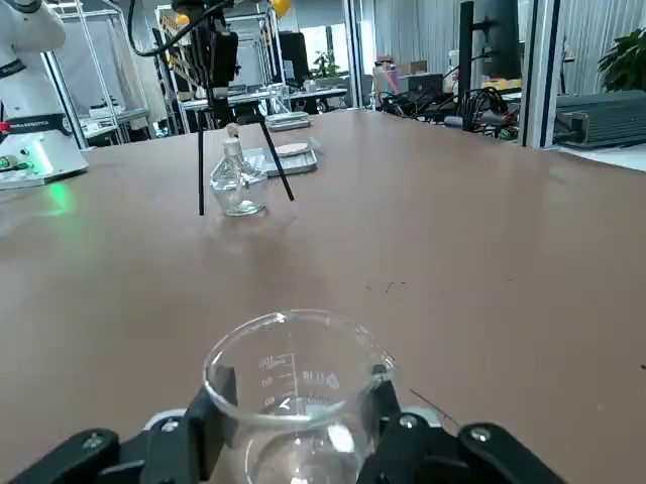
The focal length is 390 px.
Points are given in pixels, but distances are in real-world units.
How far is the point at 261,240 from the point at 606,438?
0.338 m

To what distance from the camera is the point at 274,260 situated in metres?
0.382

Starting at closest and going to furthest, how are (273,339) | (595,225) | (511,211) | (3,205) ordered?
1. (273,339)
2. (595,225)
3. (511,211)
4. (3,205)

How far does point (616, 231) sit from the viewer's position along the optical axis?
0.356m

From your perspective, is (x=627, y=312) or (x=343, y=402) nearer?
(x=343, y=402)

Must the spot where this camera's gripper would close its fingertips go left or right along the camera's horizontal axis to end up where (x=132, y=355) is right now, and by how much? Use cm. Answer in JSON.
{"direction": "left", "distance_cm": 12.3}

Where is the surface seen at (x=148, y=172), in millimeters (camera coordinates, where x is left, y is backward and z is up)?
(412, -914, 166)

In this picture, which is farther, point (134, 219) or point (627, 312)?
point (134, 219)

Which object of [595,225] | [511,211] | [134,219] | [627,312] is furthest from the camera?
[134,219]

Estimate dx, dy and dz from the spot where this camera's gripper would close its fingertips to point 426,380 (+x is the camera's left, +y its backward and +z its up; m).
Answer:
(-0.065, -0.060, -0.021)

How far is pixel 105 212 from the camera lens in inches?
24.64

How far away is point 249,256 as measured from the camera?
39.7cm

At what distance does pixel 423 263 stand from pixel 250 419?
24.7 centimetres

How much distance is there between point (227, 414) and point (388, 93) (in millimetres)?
1645

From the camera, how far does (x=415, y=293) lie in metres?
0.298

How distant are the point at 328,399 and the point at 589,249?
282mm

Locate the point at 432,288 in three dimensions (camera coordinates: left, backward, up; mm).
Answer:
(-84, -303, -35)

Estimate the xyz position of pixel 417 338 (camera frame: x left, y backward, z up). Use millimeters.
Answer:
(-60, -250, -61)

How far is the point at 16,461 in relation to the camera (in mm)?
196

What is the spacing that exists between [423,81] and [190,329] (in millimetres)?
1474

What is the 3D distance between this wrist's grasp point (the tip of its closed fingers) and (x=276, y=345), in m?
0.027

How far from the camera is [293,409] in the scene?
0.542 feet

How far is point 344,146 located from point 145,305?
2.222ft

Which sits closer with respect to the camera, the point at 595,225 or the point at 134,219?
the point at 595,225

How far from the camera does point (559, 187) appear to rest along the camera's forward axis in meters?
0.487

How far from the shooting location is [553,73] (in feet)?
1.985

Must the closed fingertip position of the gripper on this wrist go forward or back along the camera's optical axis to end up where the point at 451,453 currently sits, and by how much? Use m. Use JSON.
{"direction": "back", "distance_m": 0.057}
